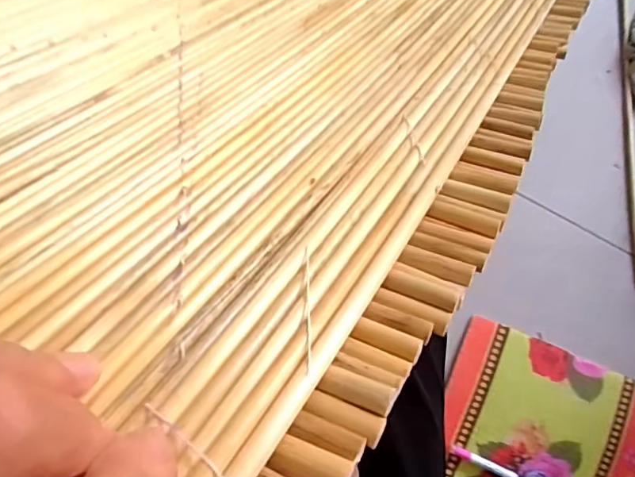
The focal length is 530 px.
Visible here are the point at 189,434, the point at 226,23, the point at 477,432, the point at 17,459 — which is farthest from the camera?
the point at 477,432

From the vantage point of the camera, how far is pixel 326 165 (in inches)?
9.47

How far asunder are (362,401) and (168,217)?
0.109 metres

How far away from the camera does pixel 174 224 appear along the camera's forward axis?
0.211m

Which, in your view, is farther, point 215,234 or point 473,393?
point 473,393

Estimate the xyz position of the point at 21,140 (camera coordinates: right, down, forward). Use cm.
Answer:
(-14.1, -4.6, 25.7)

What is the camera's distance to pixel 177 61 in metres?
0.325

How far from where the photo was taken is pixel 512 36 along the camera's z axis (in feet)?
1.145

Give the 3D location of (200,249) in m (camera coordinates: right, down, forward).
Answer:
(-0.044, 0.004, 0.200)

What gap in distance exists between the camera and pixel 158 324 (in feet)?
0.568

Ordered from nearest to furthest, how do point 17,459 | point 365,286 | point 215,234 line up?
point 17,459
point 365,286
point 215,234

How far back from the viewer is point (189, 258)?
197 millimetres

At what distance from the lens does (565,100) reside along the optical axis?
2.812ft

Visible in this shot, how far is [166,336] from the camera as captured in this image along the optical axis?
6.64 inches

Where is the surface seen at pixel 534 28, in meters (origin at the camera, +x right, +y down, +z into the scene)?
(0.148, -0.143, 0.360)

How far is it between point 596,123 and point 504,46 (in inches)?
22.58

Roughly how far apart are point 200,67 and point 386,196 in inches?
6.34

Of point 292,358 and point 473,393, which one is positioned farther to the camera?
point 473,393

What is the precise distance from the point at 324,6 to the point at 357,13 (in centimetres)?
2.7

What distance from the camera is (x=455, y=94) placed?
291 millimetres

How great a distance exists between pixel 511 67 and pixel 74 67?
0.848 feet

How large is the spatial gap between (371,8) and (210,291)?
29.0 cm
